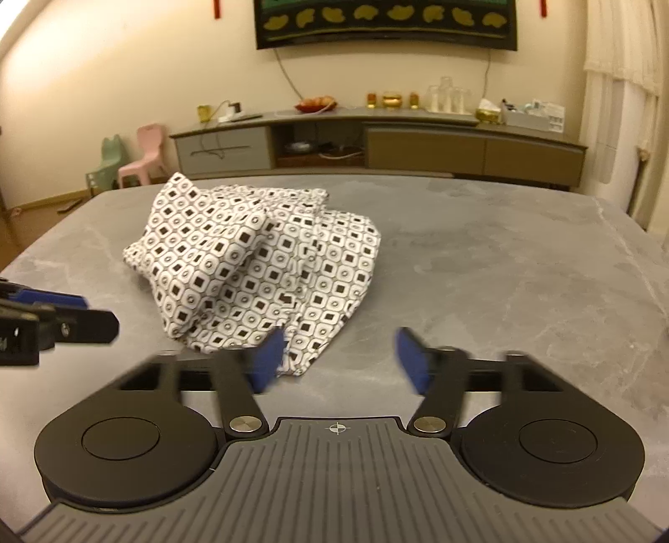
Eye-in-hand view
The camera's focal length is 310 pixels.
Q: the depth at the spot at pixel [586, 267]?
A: Around 0.289m.
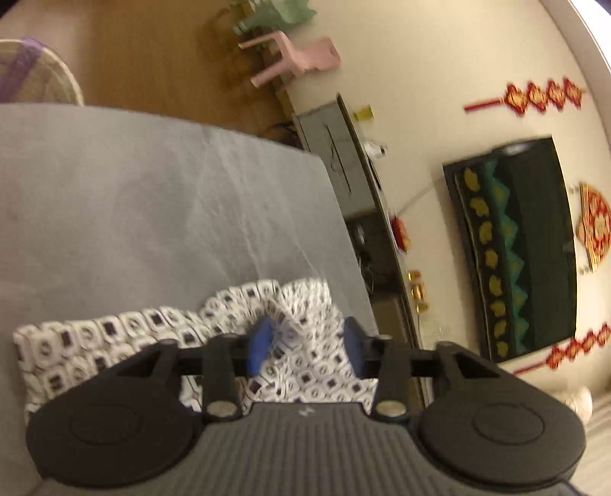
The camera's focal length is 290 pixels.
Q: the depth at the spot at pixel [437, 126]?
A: Around 1.586m.
